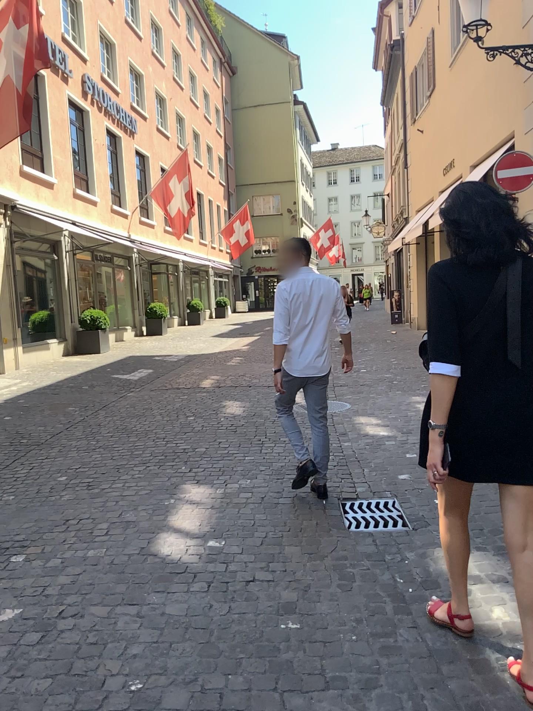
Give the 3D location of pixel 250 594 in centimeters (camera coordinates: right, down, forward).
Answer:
(-8, 109, 269)

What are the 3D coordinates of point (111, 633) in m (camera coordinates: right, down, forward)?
(-0.64, 1.14, 2.41)

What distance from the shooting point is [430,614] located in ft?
8.18

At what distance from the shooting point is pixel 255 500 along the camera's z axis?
157 inches

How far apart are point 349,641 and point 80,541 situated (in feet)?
5.73

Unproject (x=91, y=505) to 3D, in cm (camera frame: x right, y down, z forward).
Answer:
(-118, 102, 397)

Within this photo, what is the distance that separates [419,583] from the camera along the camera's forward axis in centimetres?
279

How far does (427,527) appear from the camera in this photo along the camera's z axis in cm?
353

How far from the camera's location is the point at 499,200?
76.6 inches

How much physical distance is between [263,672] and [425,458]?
3.15ft

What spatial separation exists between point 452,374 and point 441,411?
12cm

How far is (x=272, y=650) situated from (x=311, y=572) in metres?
0.68

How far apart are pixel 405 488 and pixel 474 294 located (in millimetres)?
2566

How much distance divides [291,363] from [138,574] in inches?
62.5

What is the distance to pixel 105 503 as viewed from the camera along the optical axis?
158 inches

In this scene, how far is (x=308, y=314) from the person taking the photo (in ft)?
12.5

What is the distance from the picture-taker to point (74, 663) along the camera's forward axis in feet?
7.32

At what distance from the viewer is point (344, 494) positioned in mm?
4086
